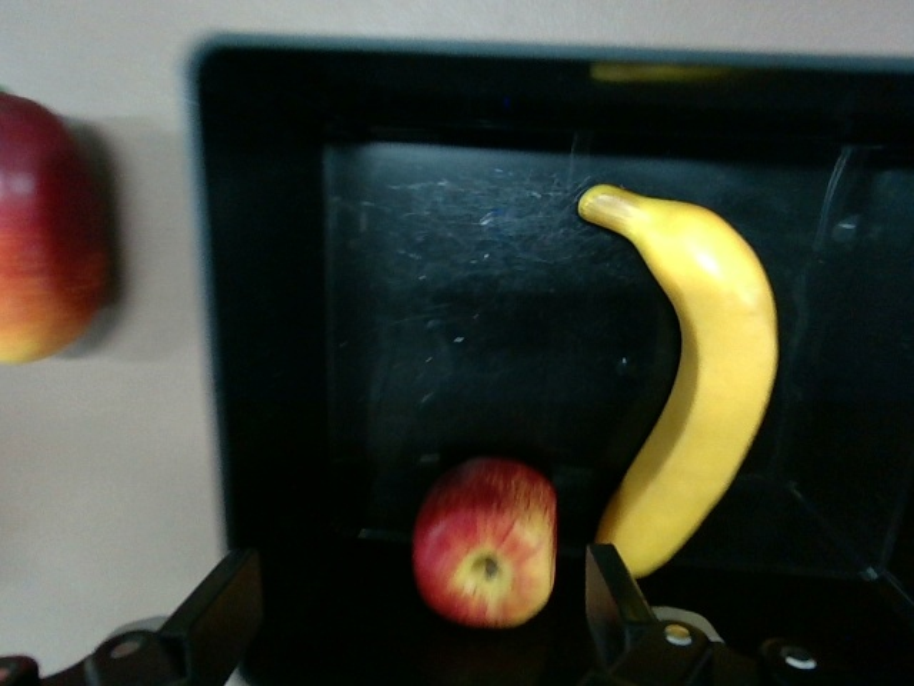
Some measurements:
1. Set the gripper width for the apple at <483, 532>: how wide is it? Measure in centimetres. No need to be exact. Answer in a sentence.
To fit around the apple at <483, 532>, the fingers should spread 6 cm.
